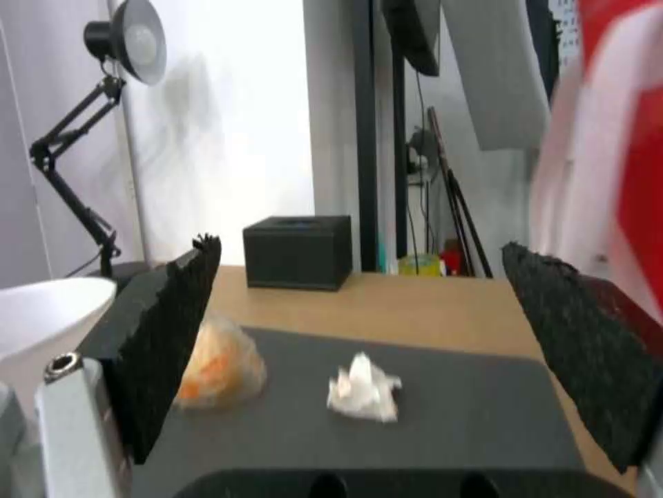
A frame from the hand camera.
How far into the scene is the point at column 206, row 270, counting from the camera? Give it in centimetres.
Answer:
The depth is 11 cm.
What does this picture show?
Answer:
It shows a table seen from between the dark fingers of a gripper, with a crumpled white tissue and a plastic bag with something orange in it on a grey mat, and a black box behind them.
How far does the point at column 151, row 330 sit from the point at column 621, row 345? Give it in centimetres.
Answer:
About 11 cm, straight-line.
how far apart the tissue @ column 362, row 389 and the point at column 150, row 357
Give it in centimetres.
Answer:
Looks like 28 cm.
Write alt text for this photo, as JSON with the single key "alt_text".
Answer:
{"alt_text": "A crumpled white tissue and a clear plastic bag on a dark mat, seen between two black gripper fingers"}
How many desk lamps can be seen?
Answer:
There is one desk lamp.
